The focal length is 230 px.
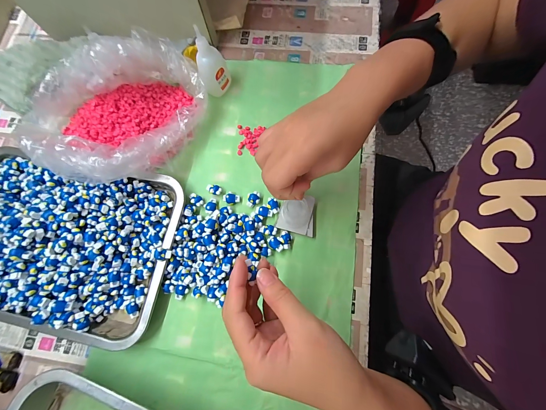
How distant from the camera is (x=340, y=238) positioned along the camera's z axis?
297mm

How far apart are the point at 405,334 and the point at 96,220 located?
0.380 metres

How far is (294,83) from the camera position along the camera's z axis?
0.359m

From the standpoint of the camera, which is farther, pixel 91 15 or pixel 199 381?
pixel 91 15

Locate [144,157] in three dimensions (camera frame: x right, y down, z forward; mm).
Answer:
(-156, -57, 285)

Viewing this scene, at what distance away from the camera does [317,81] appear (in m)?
0.357

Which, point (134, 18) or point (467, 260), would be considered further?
point (134, 18)

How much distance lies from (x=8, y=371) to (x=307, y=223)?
0.393 meters

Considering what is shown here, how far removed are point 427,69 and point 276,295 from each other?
251 mm

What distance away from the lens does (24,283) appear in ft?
0.870

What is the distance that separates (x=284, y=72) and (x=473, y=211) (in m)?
0.313

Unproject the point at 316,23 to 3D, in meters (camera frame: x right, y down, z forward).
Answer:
(0.072, -0.299, 0.386)

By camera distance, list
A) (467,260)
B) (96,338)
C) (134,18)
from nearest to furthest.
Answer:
(467,260) → (96,338) → (134,18)

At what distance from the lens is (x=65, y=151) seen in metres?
0.254

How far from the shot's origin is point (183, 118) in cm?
30.9

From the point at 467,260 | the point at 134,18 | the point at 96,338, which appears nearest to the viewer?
the point at 467,260

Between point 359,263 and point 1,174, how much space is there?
49.0 cm

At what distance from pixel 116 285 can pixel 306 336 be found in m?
0.238

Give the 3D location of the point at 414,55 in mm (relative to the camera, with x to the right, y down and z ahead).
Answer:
(130, -137, 215)

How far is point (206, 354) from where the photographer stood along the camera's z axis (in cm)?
27.5

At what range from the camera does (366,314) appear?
0.275 m

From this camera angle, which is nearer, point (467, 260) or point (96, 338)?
point (467, 260)

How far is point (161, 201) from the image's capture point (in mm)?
311
